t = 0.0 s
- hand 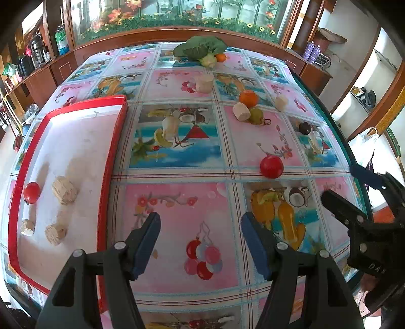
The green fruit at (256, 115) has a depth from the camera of 233 mm.
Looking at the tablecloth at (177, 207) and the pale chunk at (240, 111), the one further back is the pale chunk.
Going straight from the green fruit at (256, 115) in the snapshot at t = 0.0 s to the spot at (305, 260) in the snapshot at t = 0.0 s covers 226 mm.
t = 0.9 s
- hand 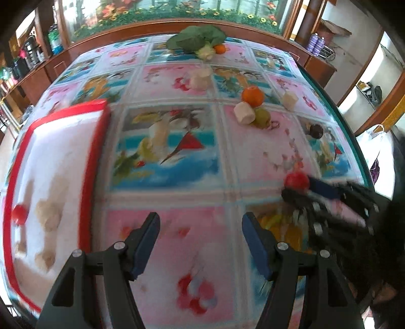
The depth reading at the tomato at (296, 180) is 142 mm.
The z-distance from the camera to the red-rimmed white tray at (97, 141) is 146 mm.
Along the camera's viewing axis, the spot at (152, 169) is 163 mm out.
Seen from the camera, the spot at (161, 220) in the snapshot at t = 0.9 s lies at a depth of 142 mm.
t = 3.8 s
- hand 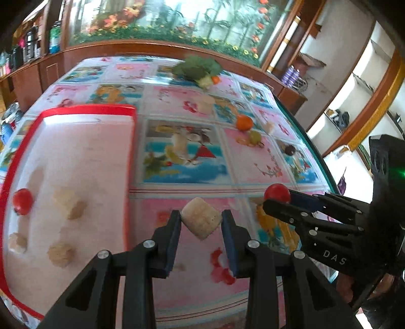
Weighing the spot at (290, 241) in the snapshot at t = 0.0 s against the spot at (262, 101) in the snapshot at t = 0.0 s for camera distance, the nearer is the spot at (290, 241) in the snapshot at t = 0.0 s.
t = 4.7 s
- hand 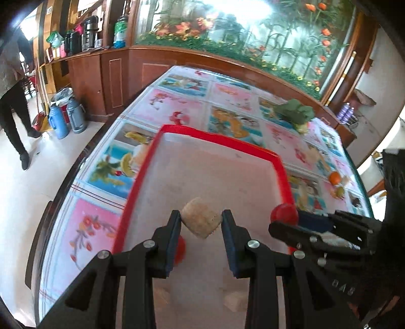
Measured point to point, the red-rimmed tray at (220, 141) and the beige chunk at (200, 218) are 153 mm apart.
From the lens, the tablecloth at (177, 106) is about 305 mm away.
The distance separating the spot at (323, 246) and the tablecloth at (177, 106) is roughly 330 mm.
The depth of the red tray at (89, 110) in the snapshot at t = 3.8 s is 191 mm.
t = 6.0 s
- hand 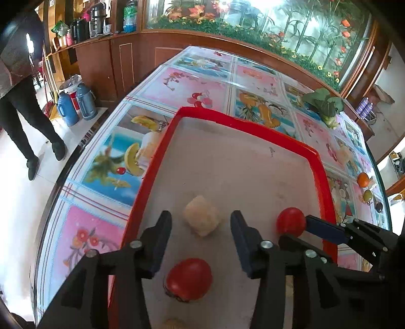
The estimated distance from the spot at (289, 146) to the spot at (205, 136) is 112 mm.
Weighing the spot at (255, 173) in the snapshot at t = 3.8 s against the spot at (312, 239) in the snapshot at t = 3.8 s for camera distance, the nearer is the spot at (312, 239) in the snapshot at t = 3.8 s.
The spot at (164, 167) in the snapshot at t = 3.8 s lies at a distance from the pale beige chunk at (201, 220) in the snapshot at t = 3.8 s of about 113 mm.
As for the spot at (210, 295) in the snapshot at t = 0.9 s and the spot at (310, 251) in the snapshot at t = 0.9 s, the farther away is the spot at (310, 251) in the snapshot at t = 0.9 s.
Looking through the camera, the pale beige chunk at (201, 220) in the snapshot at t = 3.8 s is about 110 mm away.
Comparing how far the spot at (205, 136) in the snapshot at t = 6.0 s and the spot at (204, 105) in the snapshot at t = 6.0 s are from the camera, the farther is the spot at (204, 105) in the snapshot at t = 6.0 s.
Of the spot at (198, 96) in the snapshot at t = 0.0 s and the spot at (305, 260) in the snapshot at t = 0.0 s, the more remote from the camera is the spot at (198, 96) in the snapshot at t = 0.0 s.
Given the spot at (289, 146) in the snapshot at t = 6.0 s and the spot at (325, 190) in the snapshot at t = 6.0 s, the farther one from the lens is the spot at (289, 146) in the snapshot at t = 6.0 s.
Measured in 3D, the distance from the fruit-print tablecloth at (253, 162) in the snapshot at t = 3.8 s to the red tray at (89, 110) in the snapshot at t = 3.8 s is 299 mm.
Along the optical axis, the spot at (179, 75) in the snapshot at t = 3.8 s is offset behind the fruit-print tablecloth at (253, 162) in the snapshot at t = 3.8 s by 135 mm.
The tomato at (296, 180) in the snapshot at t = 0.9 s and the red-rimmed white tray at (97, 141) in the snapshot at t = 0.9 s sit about 222 mm from each other.
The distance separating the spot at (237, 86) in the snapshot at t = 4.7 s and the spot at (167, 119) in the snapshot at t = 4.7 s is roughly 311 mm.
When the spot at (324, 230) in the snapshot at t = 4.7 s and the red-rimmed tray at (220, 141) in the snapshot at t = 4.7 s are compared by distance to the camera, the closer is the spot at (324, 230) in the snapshot at t = 4.7 s.
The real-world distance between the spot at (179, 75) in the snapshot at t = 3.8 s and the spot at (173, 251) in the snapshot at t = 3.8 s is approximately 470 mm.
